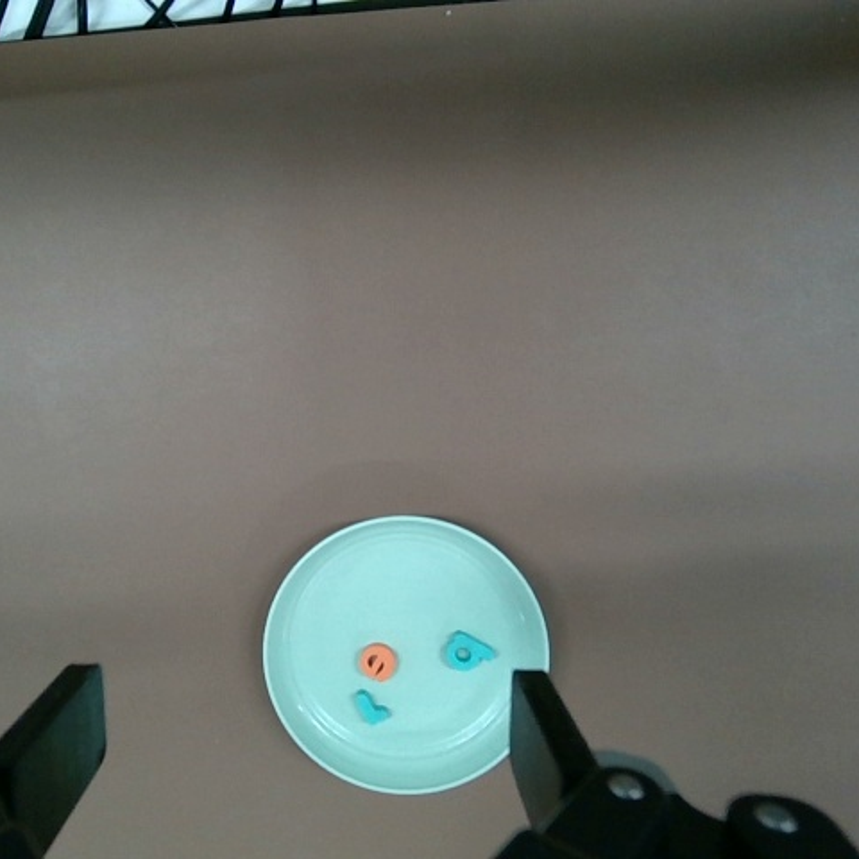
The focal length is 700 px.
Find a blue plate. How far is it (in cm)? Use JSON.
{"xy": [416, 586], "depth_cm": 49.5}
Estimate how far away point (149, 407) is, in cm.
50.5
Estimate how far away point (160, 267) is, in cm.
49.8
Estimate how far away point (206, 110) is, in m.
0.490
